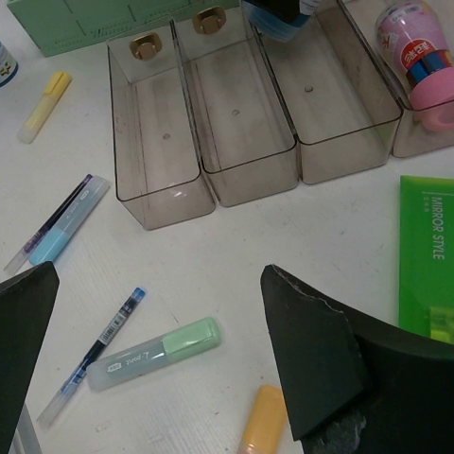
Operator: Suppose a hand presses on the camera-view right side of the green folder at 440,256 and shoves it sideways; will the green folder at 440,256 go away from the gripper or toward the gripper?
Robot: toward the gripper
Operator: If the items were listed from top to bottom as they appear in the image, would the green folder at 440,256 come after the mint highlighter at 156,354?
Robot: no
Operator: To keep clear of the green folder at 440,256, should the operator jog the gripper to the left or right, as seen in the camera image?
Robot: left
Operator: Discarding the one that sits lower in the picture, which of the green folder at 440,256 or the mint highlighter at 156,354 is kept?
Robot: the green folder
